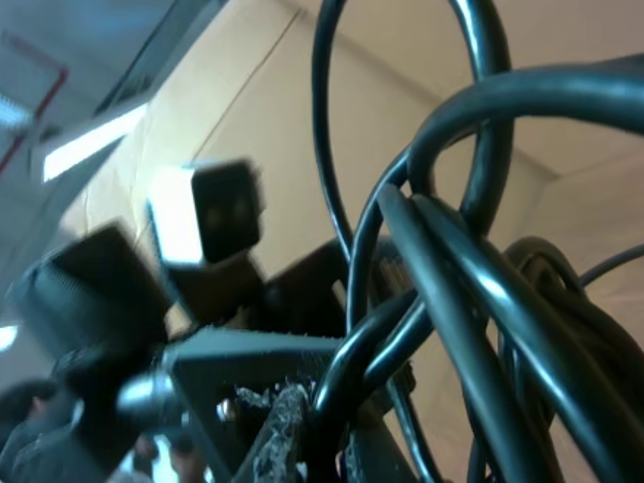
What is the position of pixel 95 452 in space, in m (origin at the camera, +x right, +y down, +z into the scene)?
(-0.118, 0.111, 0.253)

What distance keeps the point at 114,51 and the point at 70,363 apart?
356.0 cm

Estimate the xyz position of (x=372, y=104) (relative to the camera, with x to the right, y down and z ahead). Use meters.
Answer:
(0.113, -0.305, 1.051)

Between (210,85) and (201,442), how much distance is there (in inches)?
39.88

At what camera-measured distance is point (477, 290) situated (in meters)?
0.07

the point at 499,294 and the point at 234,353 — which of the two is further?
the point at 234,353

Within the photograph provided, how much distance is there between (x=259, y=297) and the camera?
23.0 centimetres

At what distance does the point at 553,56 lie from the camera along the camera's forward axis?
65.1cm

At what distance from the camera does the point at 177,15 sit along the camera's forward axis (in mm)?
3290

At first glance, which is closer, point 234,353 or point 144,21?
point 234,353

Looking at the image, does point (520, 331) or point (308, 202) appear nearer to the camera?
point (520, 331)

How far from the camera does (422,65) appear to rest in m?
0.87

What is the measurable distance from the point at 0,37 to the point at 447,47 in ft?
11.19

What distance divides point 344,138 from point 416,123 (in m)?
0.16

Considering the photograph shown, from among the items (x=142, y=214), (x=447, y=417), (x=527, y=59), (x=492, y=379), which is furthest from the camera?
(x=142, y=214)

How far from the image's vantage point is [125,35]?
3.28 m

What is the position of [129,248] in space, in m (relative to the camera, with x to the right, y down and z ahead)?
(-0.102, 0.003, 0.257)

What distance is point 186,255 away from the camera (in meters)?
0.21

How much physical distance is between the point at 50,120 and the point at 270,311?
3.65m

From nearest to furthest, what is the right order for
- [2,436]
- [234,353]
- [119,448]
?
1. [234,353]
2. [119,448]
3. [2,436]

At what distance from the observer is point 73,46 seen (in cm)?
323.6

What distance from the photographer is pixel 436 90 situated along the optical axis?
0.91 m

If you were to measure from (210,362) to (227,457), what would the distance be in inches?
1.35
